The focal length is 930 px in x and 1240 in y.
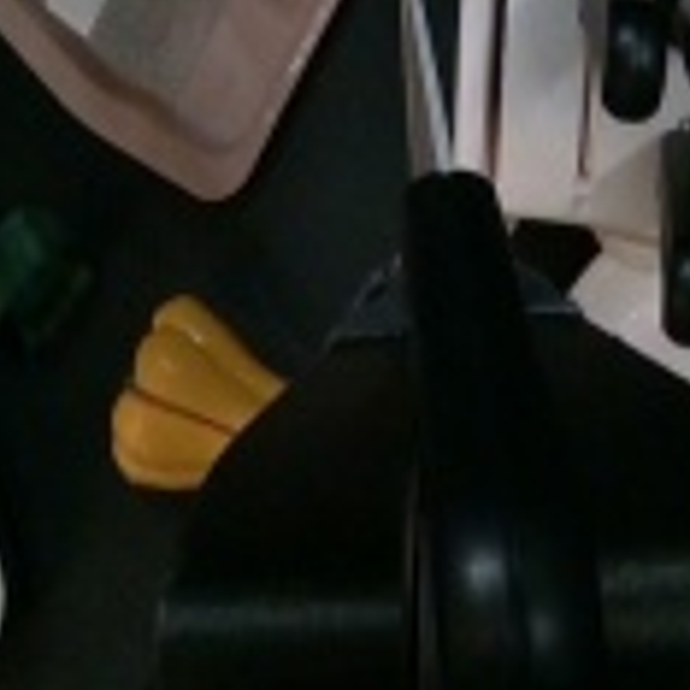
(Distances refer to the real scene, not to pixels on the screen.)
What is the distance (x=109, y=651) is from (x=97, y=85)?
17.0cm

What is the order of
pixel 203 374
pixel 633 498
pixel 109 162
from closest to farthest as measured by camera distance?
pixel 633 498, pixel 203 374, pixel 109 162

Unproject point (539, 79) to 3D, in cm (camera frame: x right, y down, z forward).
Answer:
(5.2, -5.3, 24.0)

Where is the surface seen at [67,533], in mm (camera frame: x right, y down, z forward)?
(-110, 55, 386)

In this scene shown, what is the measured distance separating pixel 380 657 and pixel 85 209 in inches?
13.77

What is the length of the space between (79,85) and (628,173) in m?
0.24

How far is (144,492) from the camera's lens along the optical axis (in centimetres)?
38.0

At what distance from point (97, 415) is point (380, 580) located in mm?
330

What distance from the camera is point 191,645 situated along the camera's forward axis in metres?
0.07

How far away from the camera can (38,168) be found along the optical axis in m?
0.41

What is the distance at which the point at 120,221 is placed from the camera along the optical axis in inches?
15.51

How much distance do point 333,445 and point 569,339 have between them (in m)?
0.03

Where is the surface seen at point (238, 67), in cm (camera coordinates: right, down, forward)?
(-4.4, -8.7, 38.5)

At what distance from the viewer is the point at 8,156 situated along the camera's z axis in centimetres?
40.9

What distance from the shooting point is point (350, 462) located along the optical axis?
0.285 ft

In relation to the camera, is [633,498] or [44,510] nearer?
[633,498]

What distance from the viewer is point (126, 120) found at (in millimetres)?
386

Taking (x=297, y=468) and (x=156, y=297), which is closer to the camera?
(x=297, y=468)

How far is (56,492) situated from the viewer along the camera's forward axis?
389mm

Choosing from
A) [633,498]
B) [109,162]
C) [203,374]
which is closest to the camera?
[633,498]

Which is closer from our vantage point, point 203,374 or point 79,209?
point 203,374

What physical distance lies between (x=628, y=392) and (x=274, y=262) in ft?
0.95

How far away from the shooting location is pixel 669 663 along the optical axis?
72 mm
